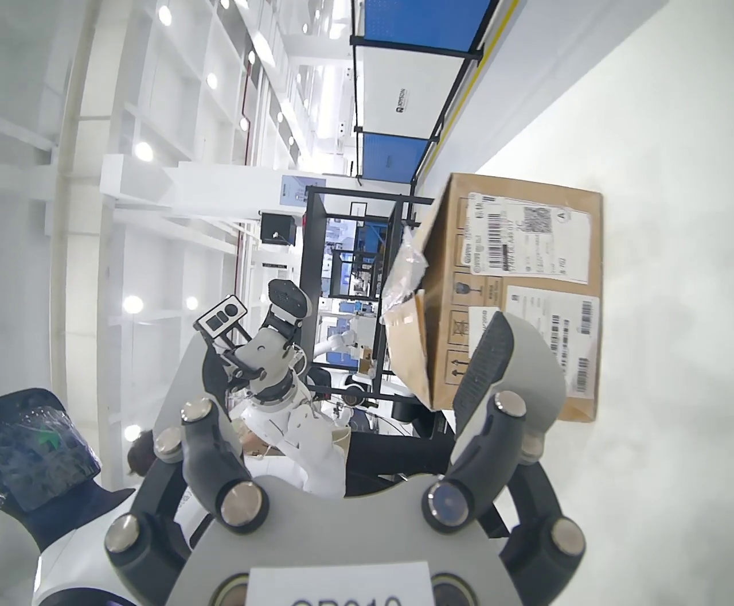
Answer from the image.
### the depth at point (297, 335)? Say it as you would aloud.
Fourteen inches.

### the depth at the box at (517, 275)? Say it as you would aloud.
Eleven inches.

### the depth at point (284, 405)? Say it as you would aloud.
Fifteen inches.

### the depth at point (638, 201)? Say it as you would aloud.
Nine inches.

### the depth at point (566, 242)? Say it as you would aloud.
Eleven inches.

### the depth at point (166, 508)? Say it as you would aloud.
Three inches.

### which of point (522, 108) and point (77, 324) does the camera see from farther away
Point (77, 324).

